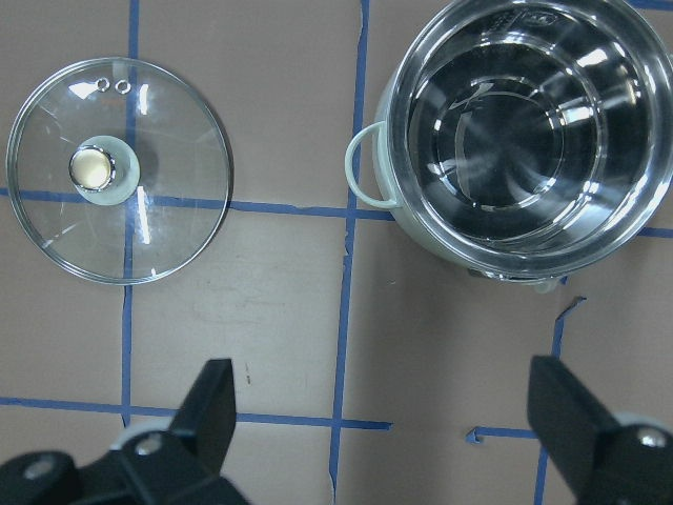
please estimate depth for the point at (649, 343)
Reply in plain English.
Estimated at 0.543 metres.
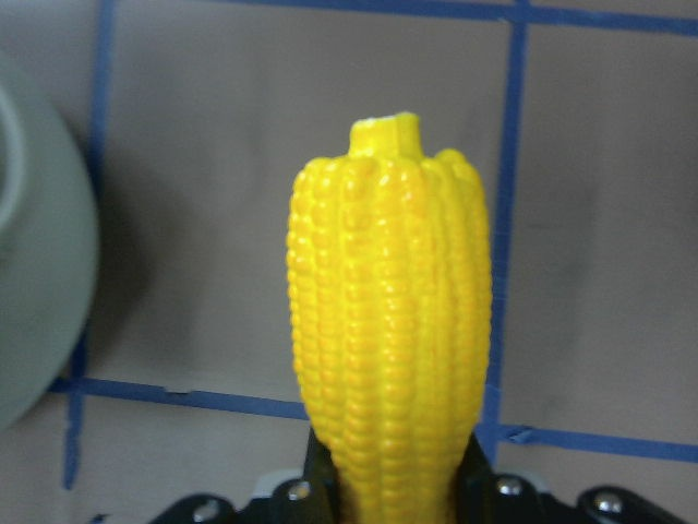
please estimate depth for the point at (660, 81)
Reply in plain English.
Estimated at 0.283 metres.
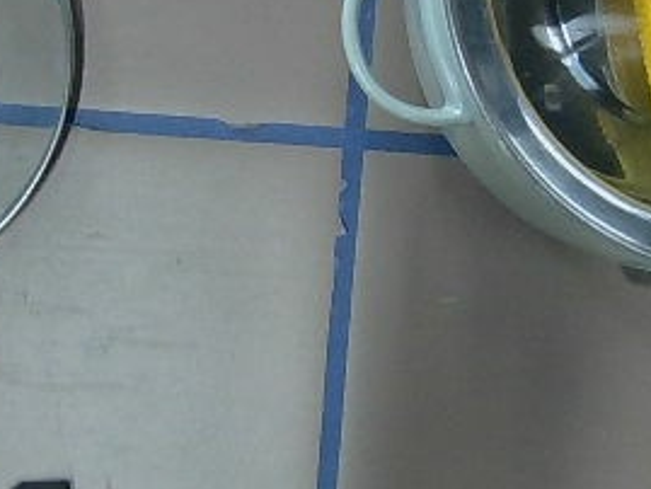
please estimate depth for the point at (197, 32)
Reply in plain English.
Estimated at 0.521 metres.
